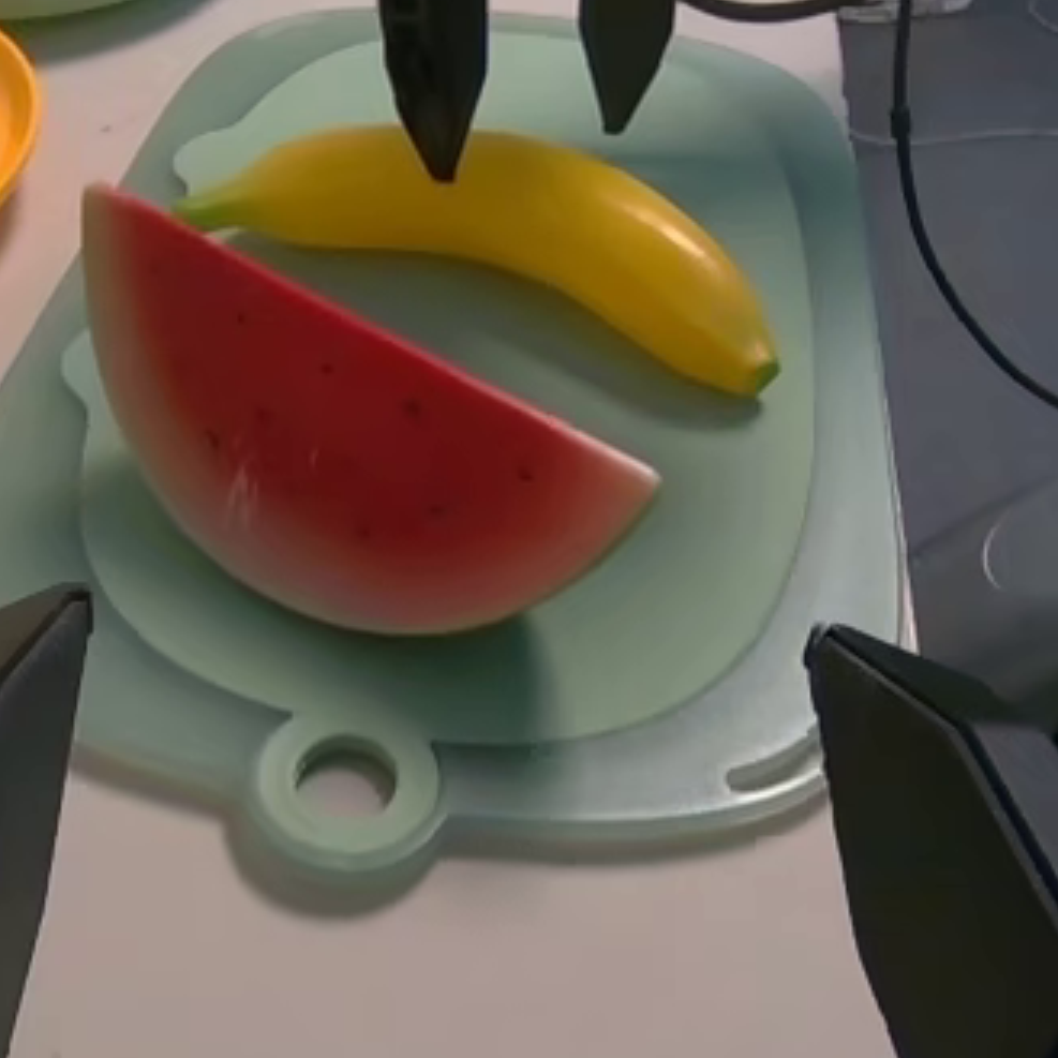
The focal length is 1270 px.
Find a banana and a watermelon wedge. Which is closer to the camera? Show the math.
Banana: at (541, 210), depth ≈ 32.5 cm
Watermelon wedge: at (361, 480), depth ≈ 22.8 cm
Comparison: 22.8 < 32.5
Closer to the camera: watermelon wedge
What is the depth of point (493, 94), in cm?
41.0
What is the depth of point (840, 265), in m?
0.344
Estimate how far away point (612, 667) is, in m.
0.252
